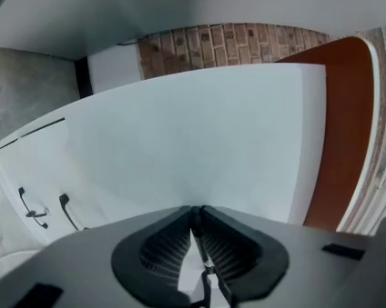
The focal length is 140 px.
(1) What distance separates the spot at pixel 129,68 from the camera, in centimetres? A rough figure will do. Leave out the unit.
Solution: 54
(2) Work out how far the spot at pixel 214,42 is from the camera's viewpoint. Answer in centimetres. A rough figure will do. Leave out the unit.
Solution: 51
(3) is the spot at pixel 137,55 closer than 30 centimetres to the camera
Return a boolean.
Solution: False
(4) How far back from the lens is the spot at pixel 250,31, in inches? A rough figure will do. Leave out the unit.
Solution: 19
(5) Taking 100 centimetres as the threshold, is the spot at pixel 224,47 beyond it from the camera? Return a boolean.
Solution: False
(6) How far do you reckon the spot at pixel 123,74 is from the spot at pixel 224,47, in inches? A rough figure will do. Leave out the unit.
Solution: 20
